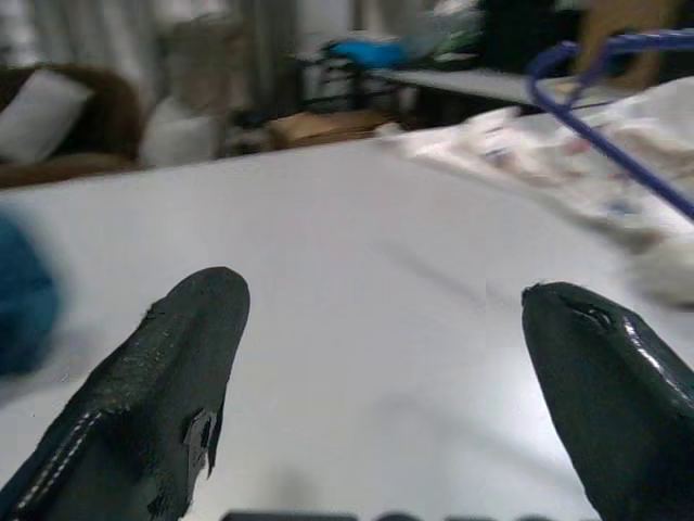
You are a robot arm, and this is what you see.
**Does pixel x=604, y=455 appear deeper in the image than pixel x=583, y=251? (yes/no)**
No.

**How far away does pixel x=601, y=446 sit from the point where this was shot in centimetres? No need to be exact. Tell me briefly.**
Pixel x=601, y=446 lies at roughly 7 cm from the camera.

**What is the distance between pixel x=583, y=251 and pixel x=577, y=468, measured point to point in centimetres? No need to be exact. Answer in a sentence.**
In the real scene, pixel x=583, y=251 and pixel x=577, y=468 are separated by 33 cm, point to point.

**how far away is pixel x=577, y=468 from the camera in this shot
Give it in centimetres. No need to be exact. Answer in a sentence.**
From the look of it, pixel x=577, y=468 is 8 cm from the camera.

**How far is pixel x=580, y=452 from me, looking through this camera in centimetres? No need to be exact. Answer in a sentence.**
Seen from the camera, pixel x=580, y=452 lies at a depth of 8 cm.

